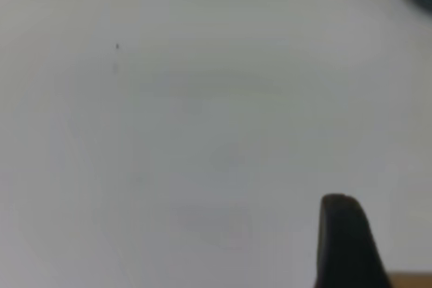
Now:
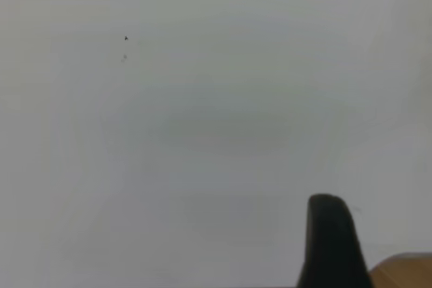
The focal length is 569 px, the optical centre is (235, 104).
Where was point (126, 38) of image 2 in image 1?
[117, 46]
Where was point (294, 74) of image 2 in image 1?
[283, 91]
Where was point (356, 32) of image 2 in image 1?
[346, 51]
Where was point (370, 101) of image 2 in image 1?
[356, 122]
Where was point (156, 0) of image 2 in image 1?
[149, 8]
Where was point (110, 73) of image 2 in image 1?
[99, 82]
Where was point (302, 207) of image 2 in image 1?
on the gripper
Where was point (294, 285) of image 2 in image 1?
on the gripper
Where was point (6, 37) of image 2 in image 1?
out of view
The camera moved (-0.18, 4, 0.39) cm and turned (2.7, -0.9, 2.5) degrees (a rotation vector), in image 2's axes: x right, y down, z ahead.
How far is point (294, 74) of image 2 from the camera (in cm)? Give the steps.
Match in image 1: (283, 91)
Lens distortion: small
With the camera's turn undone = (283, 91) rotated by (-2.7, 0.9, -2.5) degrees = (292, 116)
Shift in y = 116 - 74 = 42 px
Pixels from centre = 116 - 104 = 12 px
Depth = (focal length × move down - pixels from centre × move ahead) / shift = (569 × 4 - 12 × 0.39) / 42 = (2276 - 4.68) / 42 = 2271.32 / 42 = 54.1 cm
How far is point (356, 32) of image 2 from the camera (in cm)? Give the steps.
Match in image 1: (346, 51)
Lens distortion: small
With the camera's turn undone = (346, 51) rotated by (-2.7, 0.9, -2.5) degrees = (353, 73)
Shift in y = 73 - 32 = 41 px
Pixels from centre = 73 - 104 = -31 px
Depth = (focal length × move down - pixels from centre × move ahead) / shift = (569 × 4 - (-31) × 0.39) / 41 = (2276 - (-12.09)) / 41 = 2288.09 / 41 = 55.8 cm
